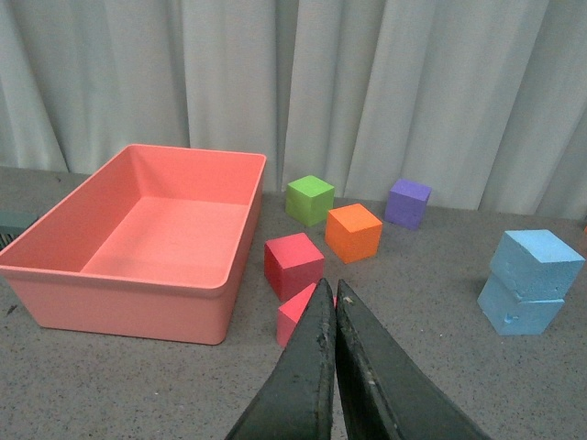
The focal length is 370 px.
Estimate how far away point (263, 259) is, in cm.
55.2
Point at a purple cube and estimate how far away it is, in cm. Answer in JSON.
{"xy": [408, 196], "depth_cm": 61.9}
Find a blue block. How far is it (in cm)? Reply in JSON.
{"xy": [537, 266], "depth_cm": 39.1}
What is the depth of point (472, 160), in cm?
66.2
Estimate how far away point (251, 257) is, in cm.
55.7
